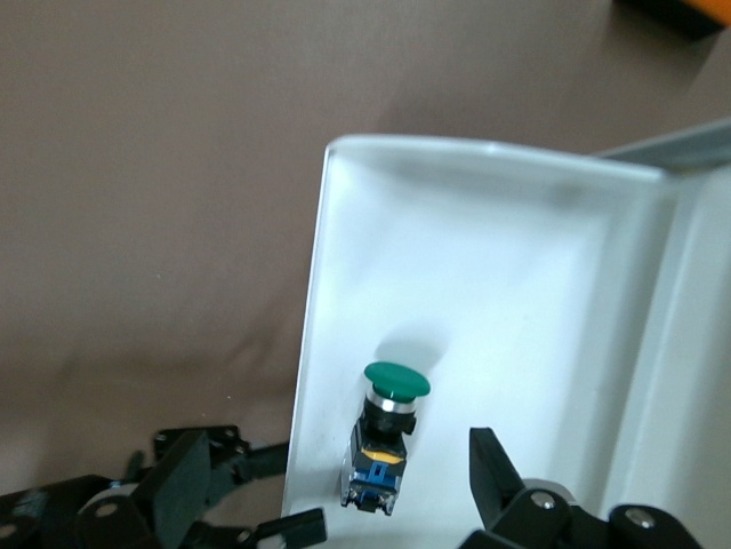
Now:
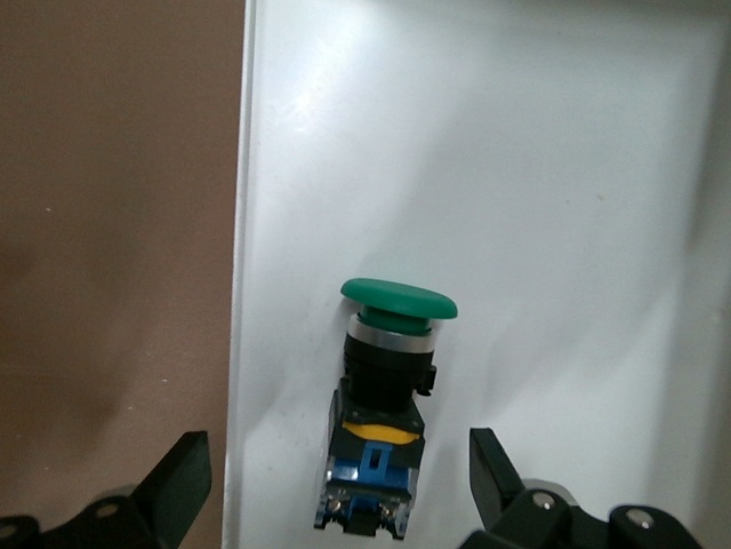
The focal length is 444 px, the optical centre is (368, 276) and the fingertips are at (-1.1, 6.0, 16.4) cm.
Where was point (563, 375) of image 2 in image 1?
[494, 424]
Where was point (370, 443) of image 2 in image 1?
[376, 461]
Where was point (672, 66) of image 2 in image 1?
[574, 241]
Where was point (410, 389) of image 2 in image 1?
[400, 431]
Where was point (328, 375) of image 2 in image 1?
[351, 415]
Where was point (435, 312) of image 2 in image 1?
[419, 389]
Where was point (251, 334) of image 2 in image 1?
[308, 390]
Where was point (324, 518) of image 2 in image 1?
[347, 501]
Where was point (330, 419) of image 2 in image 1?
[352, 443]
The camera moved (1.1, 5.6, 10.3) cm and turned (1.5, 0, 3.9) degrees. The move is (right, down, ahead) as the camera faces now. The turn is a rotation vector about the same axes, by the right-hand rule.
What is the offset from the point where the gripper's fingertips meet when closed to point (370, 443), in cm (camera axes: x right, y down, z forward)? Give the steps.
Same point in image 1: (376, 461)
Lens distortion: small, but there's too little parallax to triangulate reliably
Depth ≈ 14.0 cm
Right of the camera = (x - centre x) × depth / focal length = (370 - 368) × 14.0 / 444 = 0.1 cm
Down from the camera = (y - centre y) × depth / focal length = (443 - 276) × 14.0 / 444 = 5.3 cm
From the fingertips = (right, down, depth) - fingertips = (0.1, 5.3, 14.0) - (-1.1, 6.0, 16.4) = (1.2, -0.7, -2.4) cm
Would closing now pinch that exact spot? yes
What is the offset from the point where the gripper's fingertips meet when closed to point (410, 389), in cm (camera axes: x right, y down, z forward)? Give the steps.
Same point in image 1: (400, 431)
Lens distortion: small
Without the rotation = (400, 431) rotated by (-1.5, 0, -3.9) degrees = (411, 442)
Parallax in y = 442 - 389 = 53 px
Pixels from centre = 442 - 276 = 166 px
Depth = (focal length × move down - pixels from centre × move ahead) / parallax = (444 × 5.6 - 166 × 10.3) / 53 = (2486.4 - 1709.8) / 53 = 776.6 / 53 = 14.7 cm
Right of the camera = (x - centre x) × depth / focal length = (410 - 368) × 14.7 / 444 = 1.4 cm
Down from the camera = (y - centre y) × depth / focal length = (389 - 276) × 14.7 / 444 = 3.7 cm
From the fingertips = (right, down, depth) - fingertips = (1.4, 3.7, 14.7) - (-1.1, 6.0, 16.4) = (2.5, -2.3, -1.7) cm
Would closing now pinch that exact spot? no
